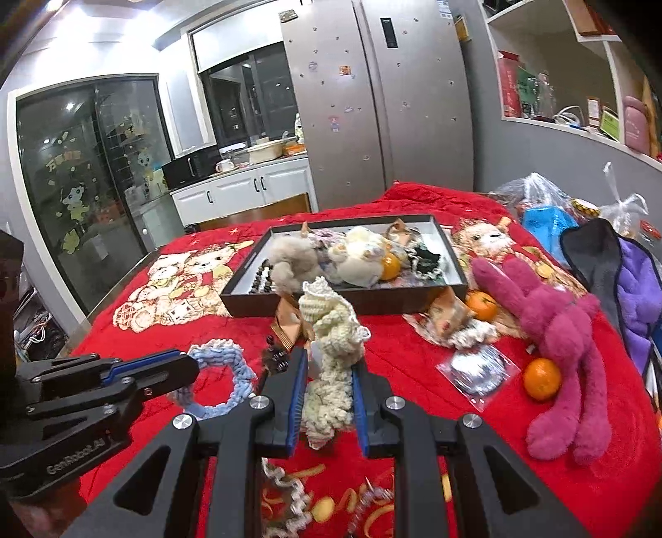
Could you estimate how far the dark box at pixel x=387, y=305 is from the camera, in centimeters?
27.9 centimeters
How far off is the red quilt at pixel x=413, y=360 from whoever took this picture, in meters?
0.231 meters
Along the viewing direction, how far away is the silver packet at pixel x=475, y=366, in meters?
0.198 meters
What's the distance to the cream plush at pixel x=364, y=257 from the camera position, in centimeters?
28.2 centimeters
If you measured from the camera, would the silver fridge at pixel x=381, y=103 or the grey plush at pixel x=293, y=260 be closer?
The grey plush
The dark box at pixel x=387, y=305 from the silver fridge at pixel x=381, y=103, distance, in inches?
45.7 inches
